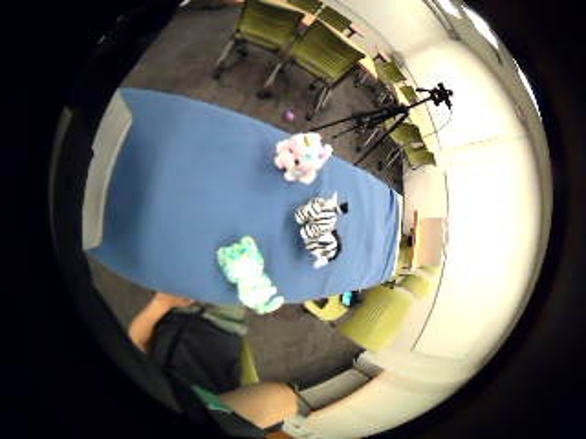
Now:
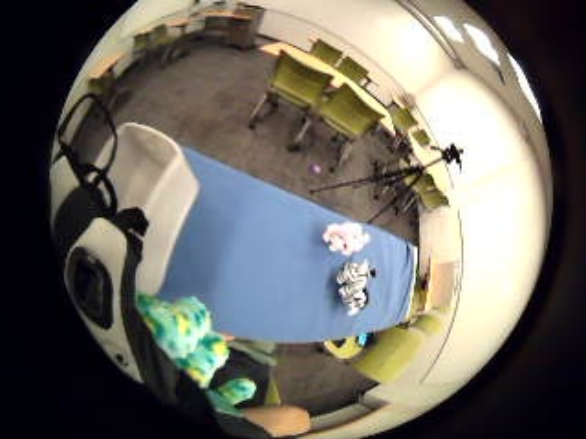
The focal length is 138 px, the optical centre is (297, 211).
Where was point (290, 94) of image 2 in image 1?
[257, 36]
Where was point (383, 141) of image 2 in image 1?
[368, 95]
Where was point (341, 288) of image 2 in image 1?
[302, 228]
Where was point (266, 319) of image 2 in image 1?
[201, 271]
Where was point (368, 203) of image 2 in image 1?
[349, 155]
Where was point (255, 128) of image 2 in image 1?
[220, 78]
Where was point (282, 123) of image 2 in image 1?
[252, 72]
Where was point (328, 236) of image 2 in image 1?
[281, 157]
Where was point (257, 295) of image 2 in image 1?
[185, 238]
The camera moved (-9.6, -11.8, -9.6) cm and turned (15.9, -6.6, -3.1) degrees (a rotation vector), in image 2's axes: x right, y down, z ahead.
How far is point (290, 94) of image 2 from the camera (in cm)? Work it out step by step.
In image 1: (257, 36)
Lens distortion: too large to triangulate
Estimated depth ≈ 96.3 cm
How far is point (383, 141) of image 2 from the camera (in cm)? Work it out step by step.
In image 1: (368, 95)
Lens distortion: too large to triangulate
Estimated depth ≈ 267.1 cm
